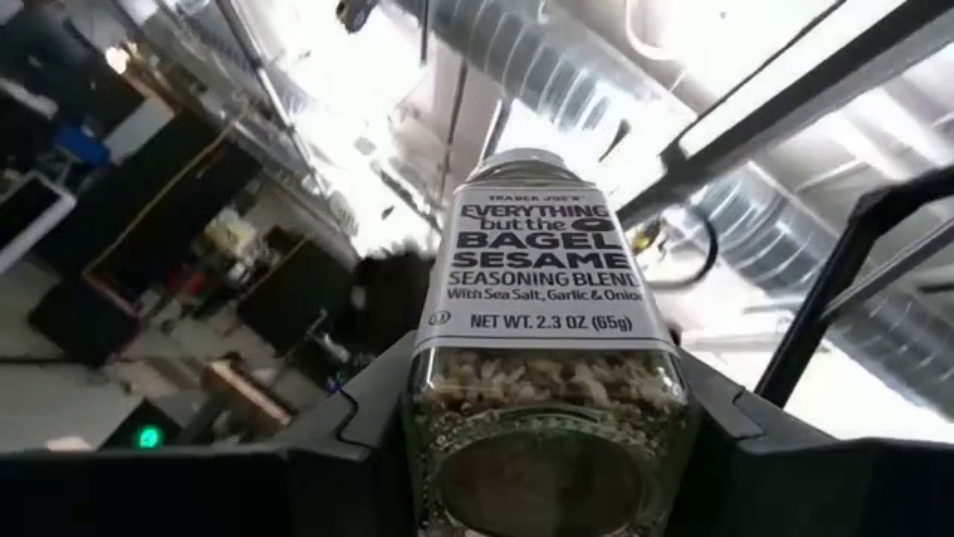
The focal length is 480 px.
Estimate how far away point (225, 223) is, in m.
4.43
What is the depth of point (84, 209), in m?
3.40
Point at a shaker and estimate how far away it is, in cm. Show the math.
Location: (537, 343)
Edges: (415, 342), (671, 342)
Apparent size = 671 - 415 = 256 px
Physical size: about 4.2 cm
Depth = focal length * physical size / apparent size = 480 * 4.2 / 256 = 7.9 cm
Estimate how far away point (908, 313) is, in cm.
225.0
